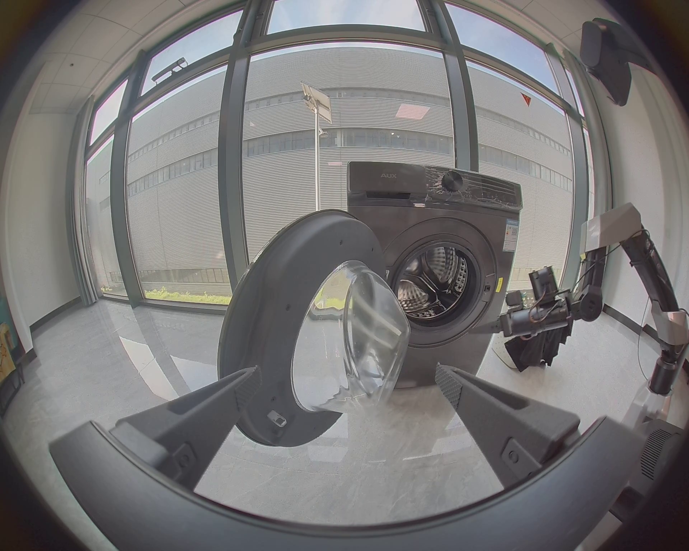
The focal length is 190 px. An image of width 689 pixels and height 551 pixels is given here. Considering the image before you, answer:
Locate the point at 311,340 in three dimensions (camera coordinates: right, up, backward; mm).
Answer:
(-43, -88, -238)

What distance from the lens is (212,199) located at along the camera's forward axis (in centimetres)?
108.7

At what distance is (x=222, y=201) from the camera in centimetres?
96.5

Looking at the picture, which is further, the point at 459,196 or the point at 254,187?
the point at 254,187

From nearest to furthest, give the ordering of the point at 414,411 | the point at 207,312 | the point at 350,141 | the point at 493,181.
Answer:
1. the point at 493,181
2. the point at 414,411
3. the point at 350,141
4. the point at 207,312

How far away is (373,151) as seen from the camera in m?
0.993

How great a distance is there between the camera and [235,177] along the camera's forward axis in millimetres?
998

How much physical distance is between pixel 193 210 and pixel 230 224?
45.5cm

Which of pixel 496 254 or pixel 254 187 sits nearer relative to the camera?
pixel 496 254

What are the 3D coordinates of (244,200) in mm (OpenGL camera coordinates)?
(-661, 497, -1105)

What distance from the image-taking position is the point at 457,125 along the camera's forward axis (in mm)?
876

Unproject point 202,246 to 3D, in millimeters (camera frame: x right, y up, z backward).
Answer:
(-1077, 214, -1201)

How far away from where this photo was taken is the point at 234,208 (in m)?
1.039

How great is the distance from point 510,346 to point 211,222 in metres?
1.955

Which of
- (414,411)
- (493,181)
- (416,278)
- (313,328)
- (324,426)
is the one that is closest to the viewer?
(313,328)

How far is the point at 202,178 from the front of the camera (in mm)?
1035

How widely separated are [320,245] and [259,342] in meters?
0.136

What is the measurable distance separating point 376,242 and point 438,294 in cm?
57.6

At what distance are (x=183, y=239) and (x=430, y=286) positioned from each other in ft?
5.746

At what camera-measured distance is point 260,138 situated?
0.977m

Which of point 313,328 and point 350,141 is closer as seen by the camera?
point 313,328

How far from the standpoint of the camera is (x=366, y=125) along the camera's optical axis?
94.0cm

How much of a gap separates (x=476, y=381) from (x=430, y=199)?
1.661 ft
